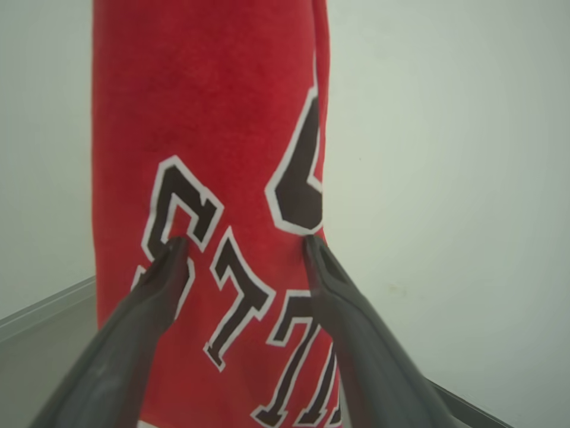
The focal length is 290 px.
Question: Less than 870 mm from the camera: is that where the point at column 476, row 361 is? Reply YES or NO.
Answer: YES

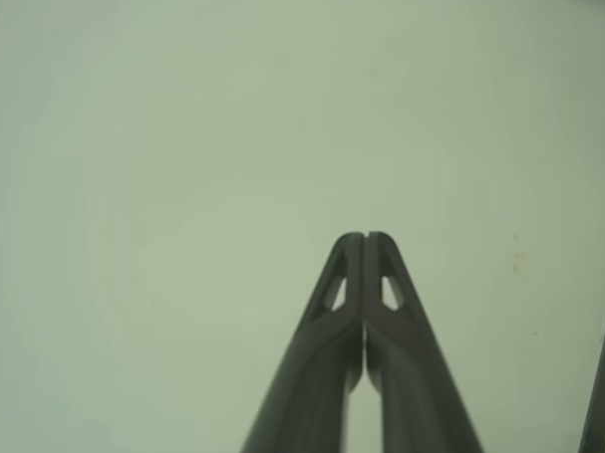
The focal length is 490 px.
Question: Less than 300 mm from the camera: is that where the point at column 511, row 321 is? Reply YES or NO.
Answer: NO

